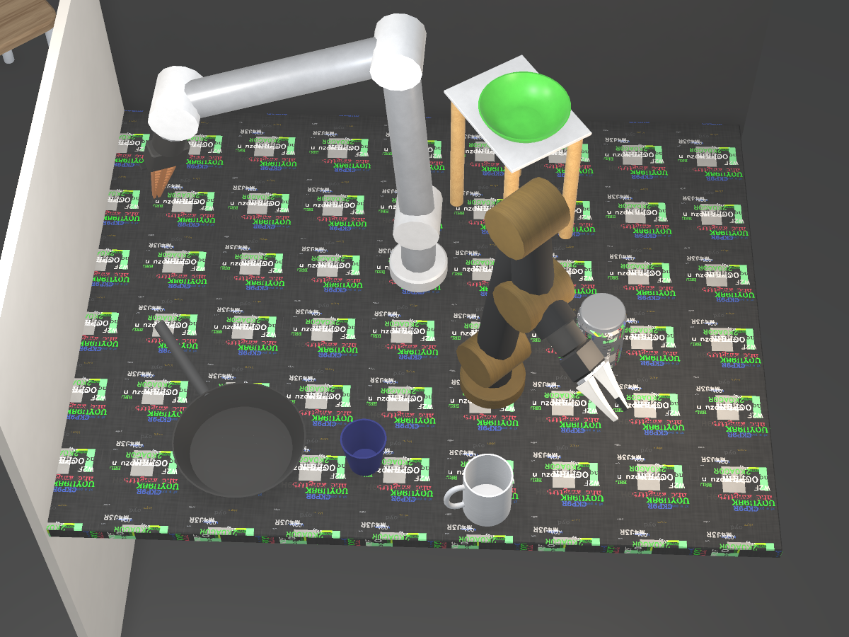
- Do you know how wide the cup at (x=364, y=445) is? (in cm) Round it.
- 7 cm.
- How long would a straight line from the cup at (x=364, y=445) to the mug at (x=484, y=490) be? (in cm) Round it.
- 23 cm.
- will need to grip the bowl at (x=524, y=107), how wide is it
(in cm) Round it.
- 17 cm.
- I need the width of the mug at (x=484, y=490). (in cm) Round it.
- 10 cm.
